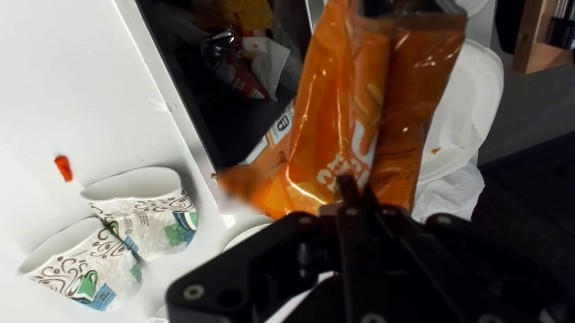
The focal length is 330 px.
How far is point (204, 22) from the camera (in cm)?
62.9
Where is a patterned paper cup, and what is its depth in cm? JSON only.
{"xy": [82, 264], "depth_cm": 38.9}
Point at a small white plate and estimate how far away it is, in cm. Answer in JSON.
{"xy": [464, 115], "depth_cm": 45.0}
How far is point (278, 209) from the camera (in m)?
0.187
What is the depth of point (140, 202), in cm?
35.9
